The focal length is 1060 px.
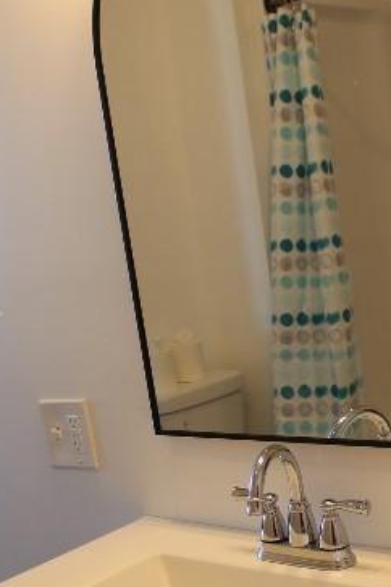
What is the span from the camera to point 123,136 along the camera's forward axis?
1693 mm

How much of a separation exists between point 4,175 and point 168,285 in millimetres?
443

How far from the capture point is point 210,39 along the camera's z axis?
5.13ft

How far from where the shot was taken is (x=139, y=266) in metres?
1.70

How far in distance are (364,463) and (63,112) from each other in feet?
2.55

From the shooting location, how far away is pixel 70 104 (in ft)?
5.84

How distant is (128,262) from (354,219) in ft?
1.43

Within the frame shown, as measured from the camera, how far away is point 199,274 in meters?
1.63

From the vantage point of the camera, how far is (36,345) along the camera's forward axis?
194 cm

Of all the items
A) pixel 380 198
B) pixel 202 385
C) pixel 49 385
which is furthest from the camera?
pixel 49 385

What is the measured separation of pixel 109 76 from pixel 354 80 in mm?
452

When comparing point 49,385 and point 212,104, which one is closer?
point 212,104

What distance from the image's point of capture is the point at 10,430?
81.0 inches

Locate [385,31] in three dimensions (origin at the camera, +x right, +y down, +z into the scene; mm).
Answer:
(234, -320, 1350)

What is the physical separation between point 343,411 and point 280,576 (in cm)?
24

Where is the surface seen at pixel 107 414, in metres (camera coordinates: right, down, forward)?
(-0.15, 0.21, 1.84)

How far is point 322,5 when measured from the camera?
4.64 ft

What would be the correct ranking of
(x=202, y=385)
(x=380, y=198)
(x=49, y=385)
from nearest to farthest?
(x=380, y=198) → (x=202, y=385) → (x=49, y=385)

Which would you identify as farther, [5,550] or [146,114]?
[5,550]

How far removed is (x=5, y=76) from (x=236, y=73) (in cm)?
52

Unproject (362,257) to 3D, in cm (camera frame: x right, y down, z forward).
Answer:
(22, -5, 142)

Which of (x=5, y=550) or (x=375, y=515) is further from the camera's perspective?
(x=5, y=550)

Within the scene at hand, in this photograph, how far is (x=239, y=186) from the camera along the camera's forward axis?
1.56 metres
